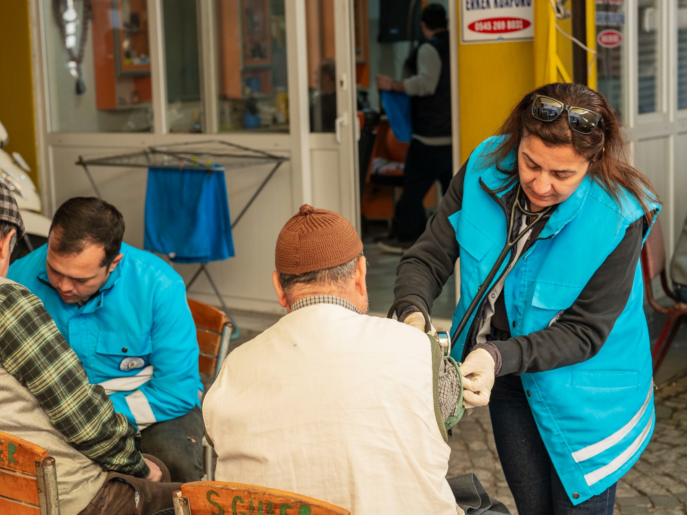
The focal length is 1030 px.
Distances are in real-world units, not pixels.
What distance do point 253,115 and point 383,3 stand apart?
10.2 ft

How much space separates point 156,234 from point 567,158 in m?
4.19

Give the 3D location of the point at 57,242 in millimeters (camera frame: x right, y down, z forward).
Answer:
(-794, -42, 2835)

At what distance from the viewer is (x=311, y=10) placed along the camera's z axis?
6.29 metres

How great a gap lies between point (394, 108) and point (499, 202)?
5.54 metres

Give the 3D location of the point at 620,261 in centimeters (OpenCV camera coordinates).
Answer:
(60, 1, 228)

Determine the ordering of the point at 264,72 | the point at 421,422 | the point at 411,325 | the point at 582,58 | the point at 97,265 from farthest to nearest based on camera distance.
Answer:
the point at 264,72
the point at 582,58
the point at 97,265
the point at 411,325
the point at 421,422

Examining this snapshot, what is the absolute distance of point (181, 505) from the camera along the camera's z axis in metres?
1.92

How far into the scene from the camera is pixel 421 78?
7.48 meters

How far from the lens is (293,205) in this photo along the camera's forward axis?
6.36m

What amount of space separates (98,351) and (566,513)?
1.42 m

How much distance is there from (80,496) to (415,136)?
229 inches

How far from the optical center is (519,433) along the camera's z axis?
245cm

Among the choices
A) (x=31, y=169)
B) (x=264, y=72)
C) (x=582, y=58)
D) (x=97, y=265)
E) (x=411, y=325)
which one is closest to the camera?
(x=411, y=325)

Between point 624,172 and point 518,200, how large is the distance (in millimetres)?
239

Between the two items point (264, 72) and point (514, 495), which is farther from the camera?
point (264, 72)

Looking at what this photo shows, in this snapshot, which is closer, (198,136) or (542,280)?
(542,280)

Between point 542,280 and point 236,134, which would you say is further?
point 236,134

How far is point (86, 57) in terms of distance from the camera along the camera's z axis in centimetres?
741

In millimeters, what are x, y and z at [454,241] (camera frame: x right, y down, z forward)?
(272, -39, 2542)

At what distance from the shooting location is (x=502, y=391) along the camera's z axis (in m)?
2.46

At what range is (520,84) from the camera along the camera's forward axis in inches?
213

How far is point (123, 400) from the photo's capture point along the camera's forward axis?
3.01 m
